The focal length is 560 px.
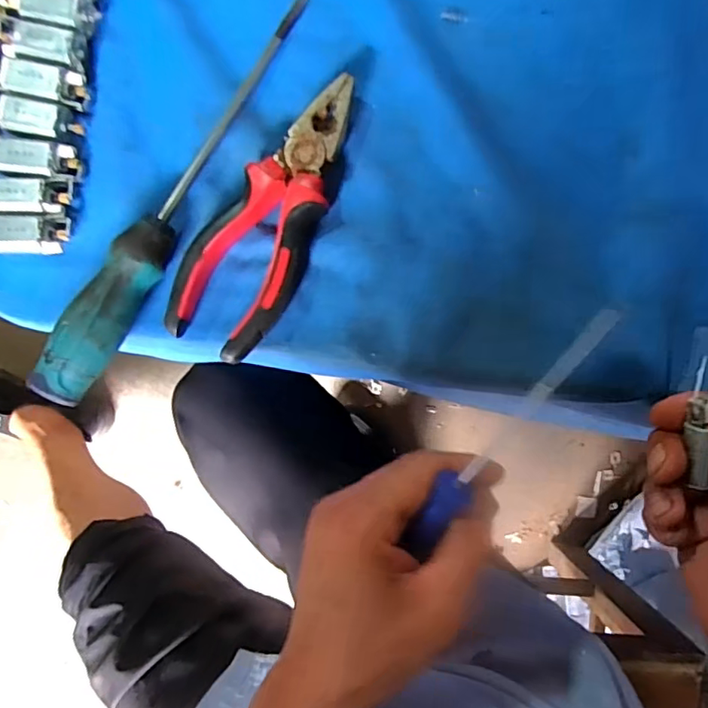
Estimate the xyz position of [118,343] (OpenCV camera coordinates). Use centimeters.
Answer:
(-12.3, -0.3, 31.5)

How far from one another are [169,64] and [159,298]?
131mm

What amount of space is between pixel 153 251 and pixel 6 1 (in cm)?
16.5

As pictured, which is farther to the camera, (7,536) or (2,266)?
(7,536)

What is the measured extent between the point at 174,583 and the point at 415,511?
1.389ft

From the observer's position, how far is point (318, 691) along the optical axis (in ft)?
0.753

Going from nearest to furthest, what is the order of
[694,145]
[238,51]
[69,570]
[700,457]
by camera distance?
1. [700,457]
2. [694,145]
3. [238,51]
4. [69,570]

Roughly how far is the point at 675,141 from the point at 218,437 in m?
0.384

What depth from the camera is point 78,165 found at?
33.7 centimetres

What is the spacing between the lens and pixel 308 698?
23.0cm

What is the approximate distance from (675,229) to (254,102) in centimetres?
23.8

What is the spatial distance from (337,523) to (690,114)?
28.0 centimetres

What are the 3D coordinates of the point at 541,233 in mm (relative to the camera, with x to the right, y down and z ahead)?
(101, -62, 298)

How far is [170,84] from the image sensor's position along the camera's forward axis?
0.341 m

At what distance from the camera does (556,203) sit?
0.299 meters

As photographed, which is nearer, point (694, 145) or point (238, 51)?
point (694, 145)

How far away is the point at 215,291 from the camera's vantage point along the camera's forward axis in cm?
32.3

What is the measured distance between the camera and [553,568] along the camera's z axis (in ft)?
2.764

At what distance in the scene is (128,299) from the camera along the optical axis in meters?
0.309

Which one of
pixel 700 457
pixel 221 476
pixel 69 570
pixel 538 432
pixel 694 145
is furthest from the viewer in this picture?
pixel 538 432

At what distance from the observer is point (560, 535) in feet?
2.812

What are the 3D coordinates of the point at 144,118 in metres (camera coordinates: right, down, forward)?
(-0.113, -0.126, 0.340)

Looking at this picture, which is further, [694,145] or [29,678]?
[29,678]
